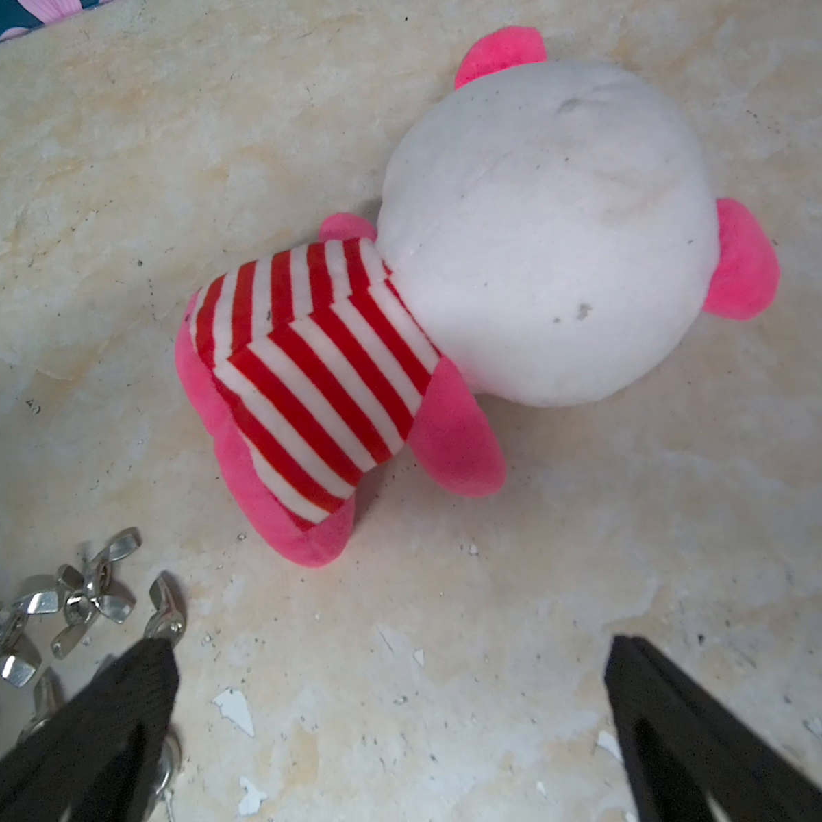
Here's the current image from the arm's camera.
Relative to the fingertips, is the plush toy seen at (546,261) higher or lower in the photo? Higher
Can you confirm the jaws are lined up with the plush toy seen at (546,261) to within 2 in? Nope
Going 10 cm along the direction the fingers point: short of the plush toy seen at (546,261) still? Nope
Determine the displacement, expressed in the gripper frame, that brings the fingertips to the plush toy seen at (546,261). Right: 1.9 in; up: 2.5 in; forward: 2.7 in
